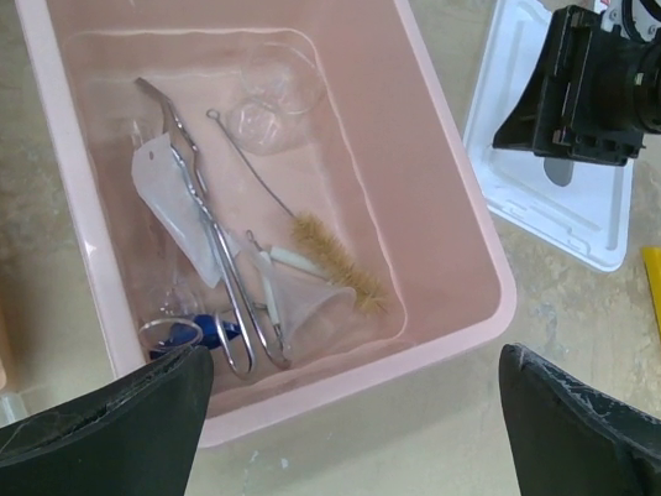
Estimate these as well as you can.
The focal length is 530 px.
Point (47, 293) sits 35.2 cm from the camera.
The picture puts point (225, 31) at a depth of 40.8 cm.
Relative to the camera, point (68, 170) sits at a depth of 23.7 cm.
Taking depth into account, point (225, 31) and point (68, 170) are 21.7 cm apart.
